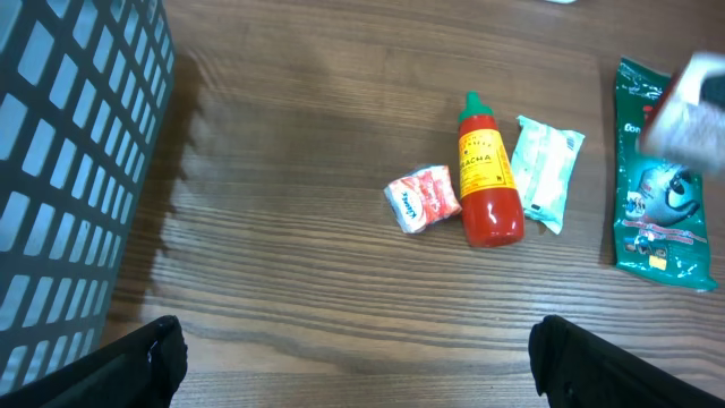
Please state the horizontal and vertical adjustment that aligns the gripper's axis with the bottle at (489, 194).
12.6 cm to the right, then 7.9 cm down
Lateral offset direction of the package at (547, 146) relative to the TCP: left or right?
Right
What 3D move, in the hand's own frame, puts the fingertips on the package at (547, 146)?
21.0 cm to the right, then 5.1 cm down, then 33.3 cm forward
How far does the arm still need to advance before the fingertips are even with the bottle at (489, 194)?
26.2 cm
